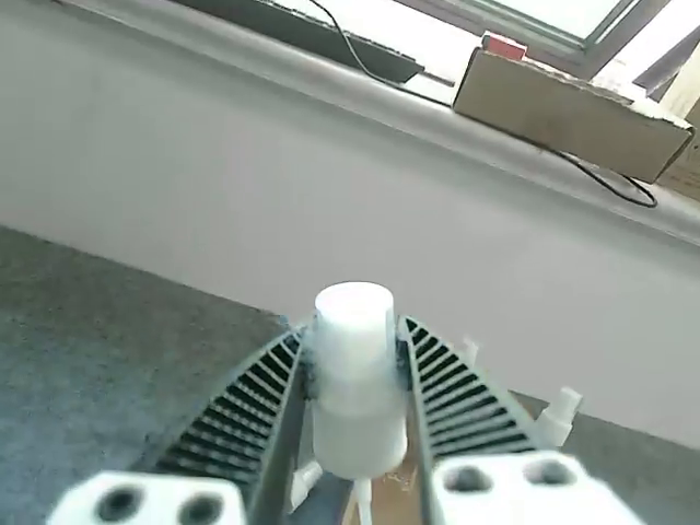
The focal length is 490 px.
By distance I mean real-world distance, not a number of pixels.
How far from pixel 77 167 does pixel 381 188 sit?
29.2 cm

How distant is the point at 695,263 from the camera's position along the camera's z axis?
495mm

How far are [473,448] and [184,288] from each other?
48.5cm

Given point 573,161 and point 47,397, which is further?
point 573,161

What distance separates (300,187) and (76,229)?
0.235m

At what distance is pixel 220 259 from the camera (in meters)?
0.513

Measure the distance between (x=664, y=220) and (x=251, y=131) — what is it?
1.284 feet

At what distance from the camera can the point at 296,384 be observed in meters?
0.114

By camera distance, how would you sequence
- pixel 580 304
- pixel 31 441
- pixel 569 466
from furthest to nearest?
pixel 580 304, pixel 31 441, pixel 569 466

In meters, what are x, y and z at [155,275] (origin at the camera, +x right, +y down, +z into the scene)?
(-0.207, 0.014, 0.528)

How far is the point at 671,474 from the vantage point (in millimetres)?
537

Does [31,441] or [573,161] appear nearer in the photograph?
[31,441]

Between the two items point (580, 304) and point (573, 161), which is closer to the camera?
point (573, 161)

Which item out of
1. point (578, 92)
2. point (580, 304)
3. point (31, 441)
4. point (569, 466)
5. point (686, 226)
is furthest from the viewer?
point (580, 304)

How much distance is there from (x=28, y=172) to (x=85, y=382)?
0.227 meters

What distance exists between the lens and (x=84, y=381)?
39.0 centimetres

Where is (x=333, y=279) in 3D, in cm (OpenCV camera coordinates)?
(-1.8, 1.8, 51.8)

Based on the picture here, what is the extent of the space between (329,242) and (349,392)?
385 mm

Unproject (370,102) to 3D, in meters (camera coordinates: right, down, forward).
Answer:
(0.018, -0.138, 0.428)

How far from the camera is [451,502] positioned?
7.3 cm

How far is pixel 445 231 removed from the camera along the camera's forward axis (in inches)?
19.31

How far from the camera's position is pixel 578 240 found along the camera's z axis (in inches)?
19.28

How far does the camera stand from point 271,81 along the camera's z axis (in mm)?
434
